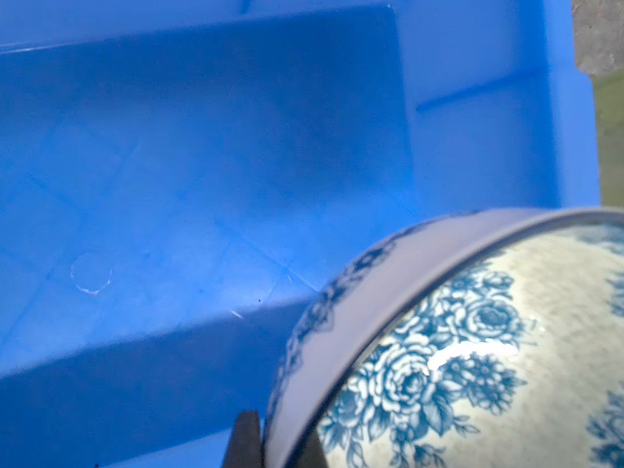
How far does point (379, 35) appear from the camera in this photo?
225 mm

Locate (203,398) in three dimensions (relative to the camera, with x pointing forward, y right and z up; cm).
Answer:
(22.1, -6.5, -8.9)

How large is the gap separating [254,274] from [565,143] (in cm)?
15.5

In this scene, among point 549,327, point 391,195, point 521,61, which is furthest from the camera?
point 391,195

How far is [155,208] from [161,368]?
85 mm

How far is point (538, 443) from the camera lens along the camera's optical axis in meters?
0.133

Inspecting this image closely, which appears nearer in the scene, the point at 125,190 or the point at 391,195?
the point at 125,190

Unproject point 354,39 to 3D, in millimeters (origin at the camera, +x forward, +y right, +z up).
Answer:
(221, 24, 106)

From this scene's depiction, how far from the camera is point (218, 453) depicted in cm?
22.3

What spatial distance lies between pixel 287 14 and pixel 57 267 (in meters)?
0.179

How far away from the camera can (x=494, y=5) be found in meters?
0.167

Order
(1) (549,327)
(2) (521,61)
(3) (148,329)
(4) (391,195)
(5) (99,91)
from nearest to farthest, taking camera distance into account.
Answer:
(1) (549,327)
(2) (521,61)
(5) (99,91)
(3) (148,329)
(4) (391,195)

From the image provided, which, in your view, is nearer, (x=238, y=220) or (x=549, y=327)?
(x=549, y=327)

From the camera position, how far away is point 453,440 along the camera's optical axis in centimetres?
14.2

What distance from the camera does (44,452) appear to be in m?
0.198

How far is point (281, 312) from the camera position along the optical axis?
229mm

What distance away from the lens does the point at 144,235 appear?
0.655 ft

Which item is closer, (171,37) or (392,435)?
(392,435)

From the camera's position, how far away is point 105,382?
0.203 m

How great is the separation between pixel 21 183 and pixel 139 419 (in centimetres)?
13.7

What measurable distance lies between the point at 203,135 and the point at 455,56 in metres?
0.133

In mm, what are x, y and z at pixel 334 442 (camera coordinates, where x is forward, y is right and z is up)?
(128, 6, -62)
